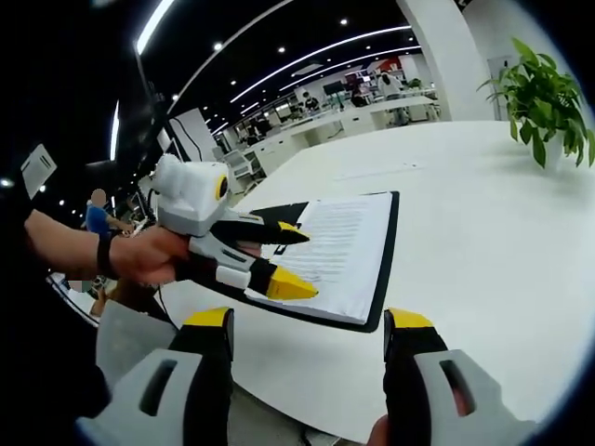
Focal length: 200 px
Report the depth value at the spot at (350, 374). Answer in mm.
166 mm
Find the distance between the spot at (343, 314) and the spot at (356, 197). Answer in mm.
293 mm
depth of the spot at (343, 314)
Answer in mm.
223 mm
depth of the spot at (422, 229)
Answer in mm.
290 mm
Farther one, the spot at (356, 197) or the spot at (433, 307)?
the spot at (356, 197)
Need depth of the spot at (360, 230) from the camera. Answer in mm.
343 mm
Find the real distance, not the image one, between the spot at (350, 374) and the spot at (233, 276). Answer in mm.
163 mm
